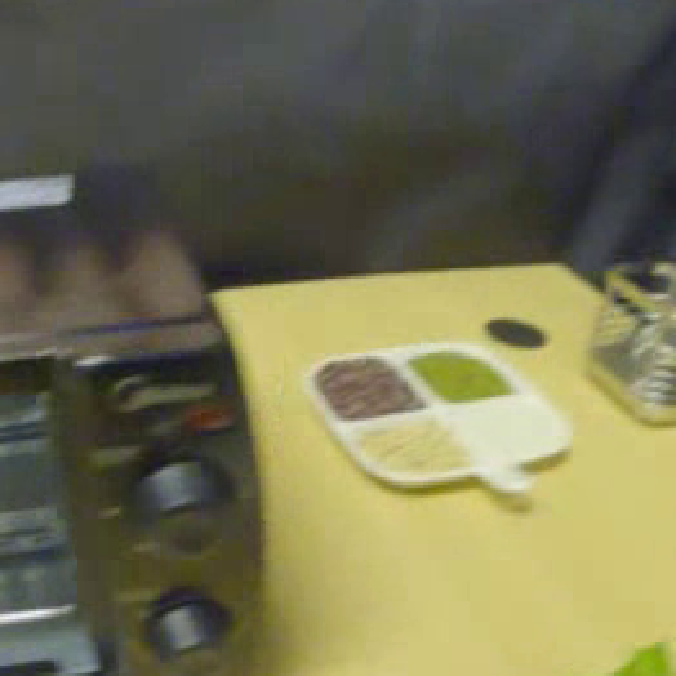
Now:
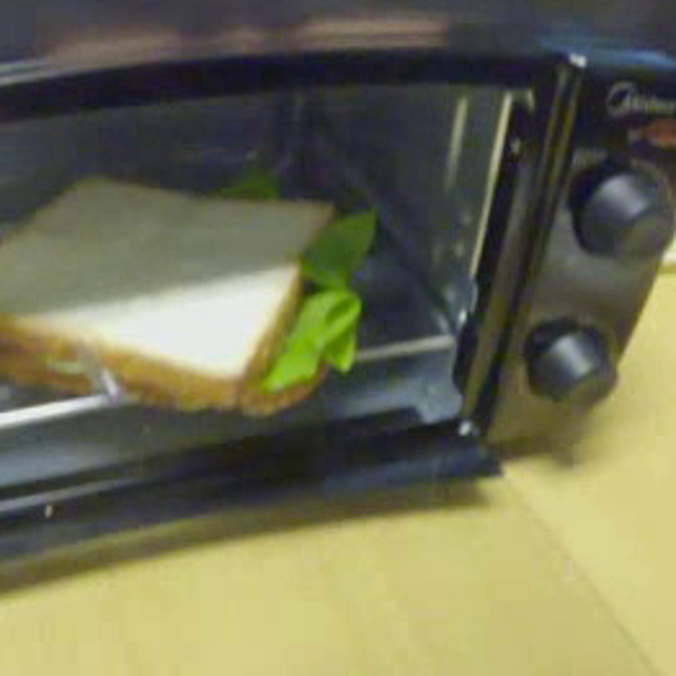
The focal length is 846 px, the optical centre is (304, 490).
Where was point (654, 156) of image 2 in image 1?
[206, 441]
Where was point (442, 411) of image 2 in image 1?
[82, 667]
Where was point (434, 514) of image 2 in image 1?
out of view
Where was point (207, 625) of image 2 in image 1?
out of view
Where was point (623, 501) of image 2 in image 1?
out of view
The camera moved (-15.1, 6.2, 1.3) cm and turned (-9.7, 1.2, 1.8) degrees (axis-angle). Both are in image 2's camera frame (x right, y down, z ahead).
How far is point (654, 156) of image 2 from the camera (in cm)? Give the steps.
Match in image 1: (206, 441)
Lens distortion: too large to triangulate
Depth ≈ 24.1 cm
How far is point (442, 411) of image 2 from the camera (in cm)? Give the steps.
Match in image 1: (82, 667)
Lens distortion: too large to triangulate
Depth ≈ 32.4 cm
